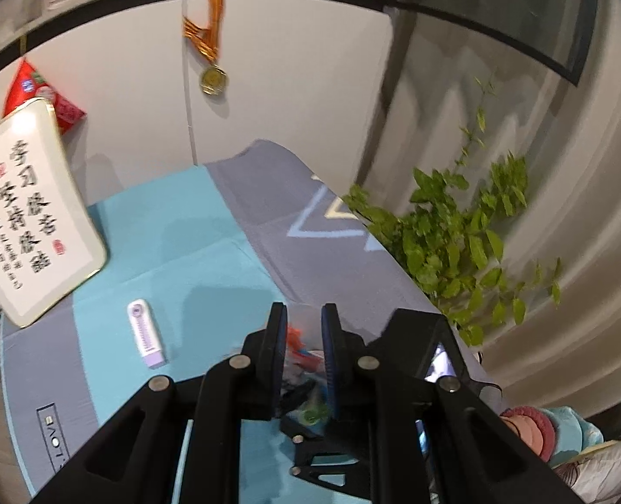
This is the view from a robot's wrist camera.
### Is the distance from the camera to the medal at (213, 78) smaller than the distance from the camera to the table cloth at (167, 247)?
No

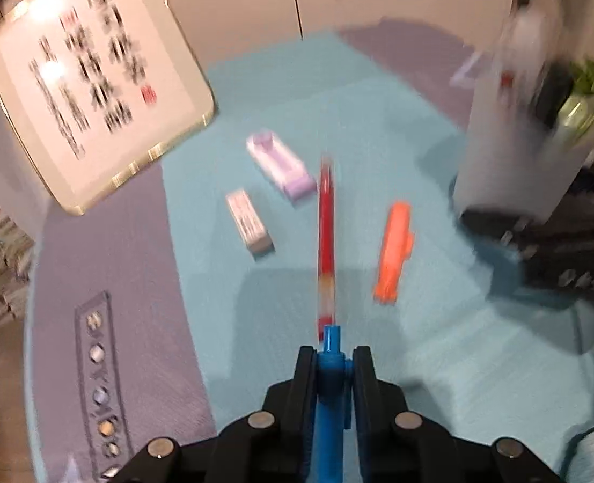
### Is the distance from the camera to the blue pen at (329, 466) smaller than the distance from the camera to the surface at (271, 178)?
Yes

